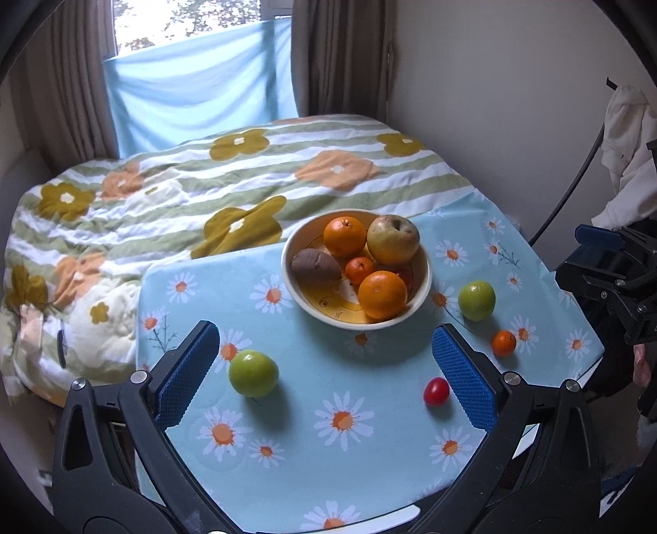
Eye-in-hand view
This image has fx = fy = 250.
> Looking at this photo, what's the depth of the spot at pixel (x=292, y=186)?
77.9 cm
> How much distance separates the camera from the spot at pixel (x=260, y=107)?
129.5 cm
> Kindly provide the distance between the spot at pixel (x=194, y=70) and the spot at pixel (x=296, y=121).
68.6 cm
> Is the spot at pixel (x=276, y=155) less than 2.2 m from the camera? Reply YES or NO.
YES
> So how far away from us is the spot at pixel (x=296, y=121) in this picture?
111.9 cm
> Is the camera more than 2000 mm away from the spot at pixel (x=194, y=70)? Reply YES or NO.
NO
